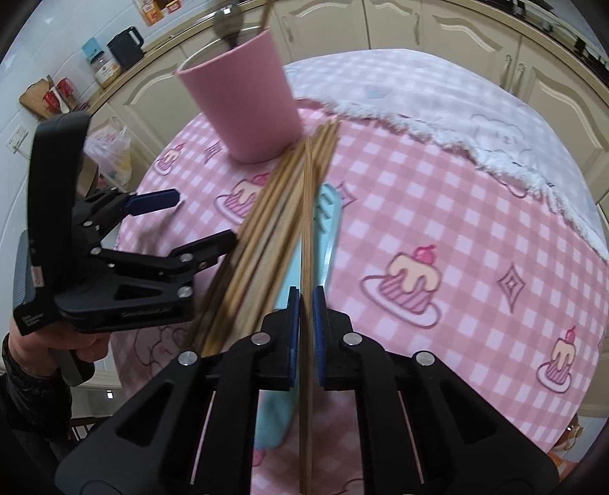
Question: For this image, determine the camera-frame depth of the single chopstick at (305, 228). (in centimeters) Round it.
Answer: The camera sees the single chopstick at (305, 228) at a depth of 16 centimeters.

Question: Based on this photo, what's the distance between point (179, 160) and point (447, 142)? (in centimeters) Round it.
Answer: Measured in 3D, the distance from point (179, 160) to point (447, 142) is 29 centimeters.

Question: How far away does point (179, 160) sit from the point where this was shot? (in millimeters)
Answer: Point (179, 160) lies at roughly 249 millimeters from the camera.

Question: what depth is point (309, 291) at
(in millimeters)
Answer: In camera coordinates, point (309, 291) has a depth of 123 millimeters.

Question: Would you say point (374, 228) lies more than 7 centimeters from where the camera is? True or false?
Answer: true

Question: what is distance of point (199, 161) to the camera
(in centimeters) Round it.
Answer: Point (199, 161) has a depth from the camera of 23 centimeters.

